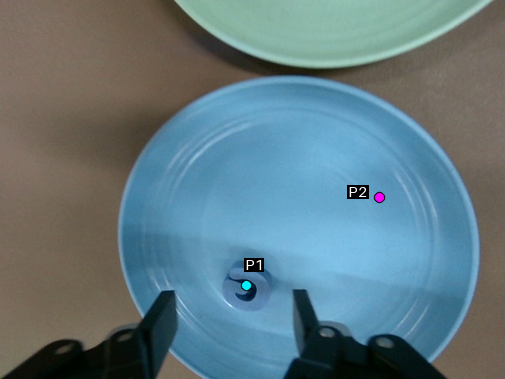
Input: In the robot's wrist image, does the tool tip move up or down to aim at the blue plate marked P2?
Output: Up.
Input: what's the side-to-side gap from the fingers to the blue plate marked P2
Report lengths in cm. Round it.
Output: 8 centimetres right.
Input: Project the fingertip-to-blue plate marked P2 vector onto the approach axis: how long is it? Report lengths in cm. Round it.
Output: 2 centimetres.
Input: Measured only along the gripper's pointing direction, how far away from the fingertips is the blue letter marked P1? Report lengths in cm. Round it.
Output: 3 centimetres.
